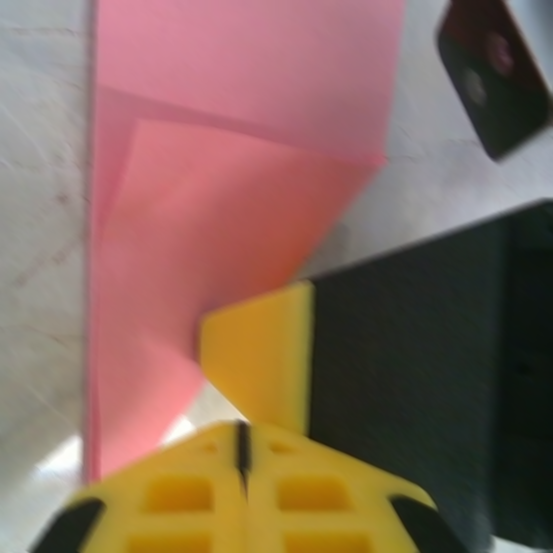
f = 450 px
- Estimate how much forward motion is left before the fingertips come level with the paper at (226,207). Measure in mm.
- 45 millimetres
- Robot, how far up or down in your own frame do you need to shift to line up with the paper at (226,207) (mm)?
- up: 37 millimetres
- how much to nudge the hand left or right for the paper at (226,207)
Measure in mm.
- left: 5 millimetres
